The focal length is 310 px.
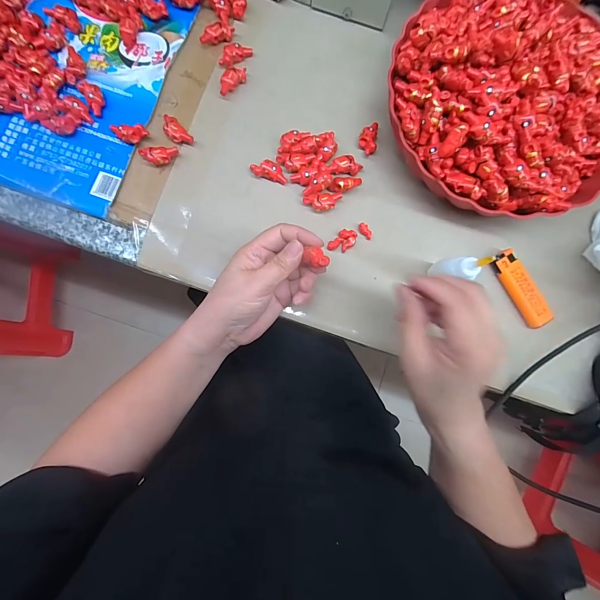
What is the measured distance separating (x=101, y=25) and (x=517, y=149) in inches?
17.51

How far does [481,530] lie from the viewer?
0.880 feet

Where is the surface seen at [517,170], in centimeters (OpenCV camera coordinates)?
(18.2, -10.9, 26.4)

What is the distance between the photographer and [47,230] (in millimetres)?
312

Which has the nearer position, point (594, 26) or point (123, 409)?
point (123, 409)

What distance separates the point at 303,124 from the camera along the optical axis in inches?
13.32

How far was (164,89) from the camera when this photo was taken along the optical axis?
0.33m

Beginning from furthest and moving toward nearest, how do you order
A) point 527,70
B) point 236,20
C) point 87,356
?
1. point 87,356
2. point 236,20
3. point 527,70

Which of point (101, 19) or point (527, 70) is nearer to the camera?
point (527, 70)

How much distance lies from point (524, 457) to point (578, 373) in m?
0.99

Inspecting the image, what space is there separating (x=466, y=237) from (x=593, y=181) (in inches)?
5.00

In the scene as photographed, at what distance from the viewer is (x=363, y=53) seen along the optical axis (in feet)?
1.15

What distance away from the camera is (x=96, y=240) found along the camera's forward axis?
313 millimetres

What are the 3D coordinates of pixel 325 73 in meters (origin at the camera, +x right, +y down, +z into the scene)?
(0.028, -0.256, 0.348)

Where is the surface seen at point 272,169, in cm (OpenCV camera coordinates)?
(-2.9, -13.4, 31.4)

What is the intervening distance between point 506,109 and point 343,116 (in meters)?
0.15

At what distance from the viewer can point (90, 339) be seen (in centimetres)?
108.9

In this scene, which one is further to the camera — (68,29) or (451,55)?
(68,29)

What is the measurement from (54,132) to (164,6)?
0.590ft

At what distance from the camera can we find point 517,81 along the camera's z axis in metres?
0.26

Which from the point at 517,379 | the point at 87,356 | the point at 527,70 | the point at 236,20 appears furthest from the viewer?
the point at 87,356

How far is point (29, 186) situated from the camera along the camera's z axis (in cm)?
31.1
